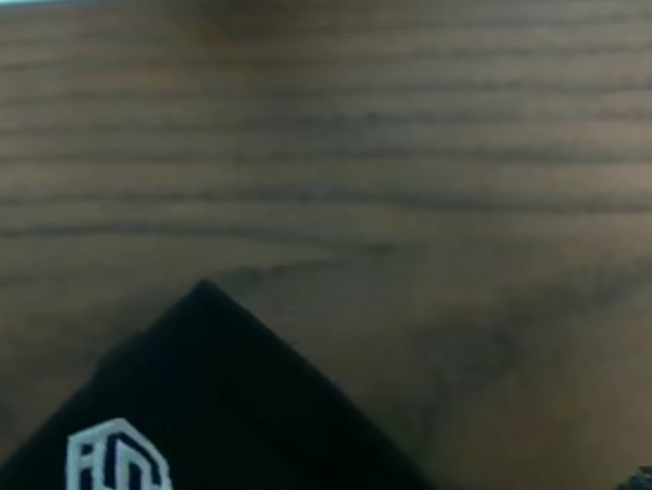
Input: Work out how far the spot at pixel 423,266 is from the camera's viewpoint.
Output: 14.9 cm
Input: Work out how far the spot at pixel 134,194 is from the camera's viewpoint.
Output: 15.2 cm
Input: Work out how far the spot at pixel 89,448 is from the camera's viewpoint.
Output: 11.8 cm
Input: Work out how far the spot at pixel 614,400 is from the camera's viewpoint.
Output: 14.2 cm
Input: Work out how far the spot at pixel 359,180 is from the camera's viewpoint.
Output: 15.4 cm
